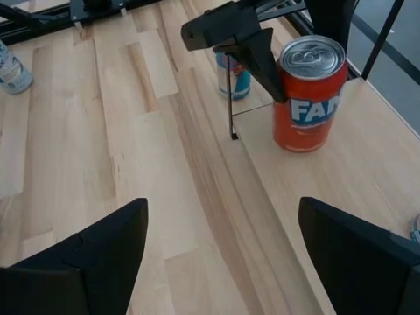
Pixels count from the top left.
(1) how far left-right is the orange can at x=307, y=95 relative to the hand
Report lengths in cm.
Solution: right by 8.5
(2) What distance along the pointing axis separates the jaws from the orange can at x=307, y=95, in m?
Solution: 0.160
